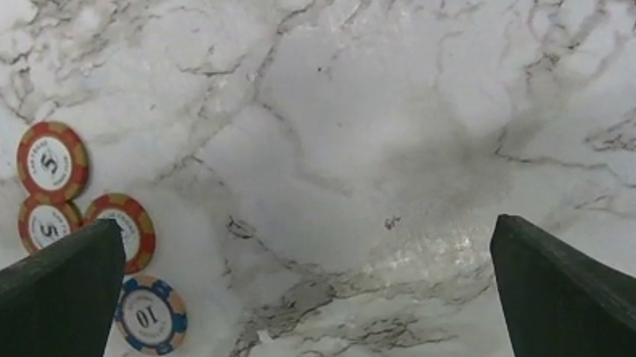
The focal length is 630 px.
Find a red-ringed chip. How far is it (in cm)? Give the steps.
Pixel: (50, 151)
Opposite edges: (53, 121), (53, 201)
Apparent size = 201 - 121 = 80 px
Real size: about 3.9 cm
Distance = focal length * real size / apparent size = 630 * 3.9 / 80 = 30.7 cm
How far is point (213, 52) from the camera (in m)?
0.267
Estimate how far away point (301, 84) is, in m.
0.257
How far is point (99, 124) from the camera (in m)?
0.294
